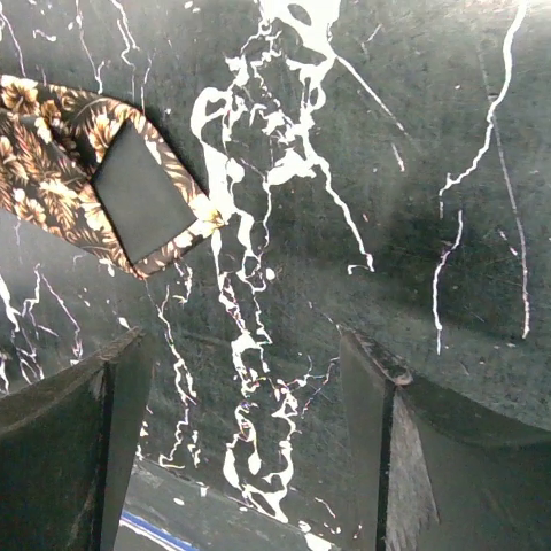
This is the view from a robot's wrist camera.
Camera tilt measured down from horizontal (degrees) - 53 degrees
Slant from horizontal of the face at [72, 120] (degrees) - 8 degrees
